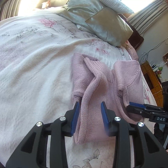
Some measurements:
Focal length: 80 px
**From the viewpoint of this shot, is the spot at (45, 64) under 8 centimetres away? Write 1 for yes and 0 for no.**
0

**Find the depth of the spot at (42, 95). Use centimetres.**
14.0 centimetres

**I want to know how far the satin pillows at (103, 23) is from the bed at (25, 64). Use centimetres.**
62.4 centimetres

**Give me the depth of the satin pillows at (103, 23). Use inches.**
19.0 inches

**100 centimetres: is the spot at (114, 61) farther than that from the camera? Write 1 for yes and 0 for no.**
0

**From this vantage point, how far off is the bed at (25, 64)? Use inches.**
5.4 inches

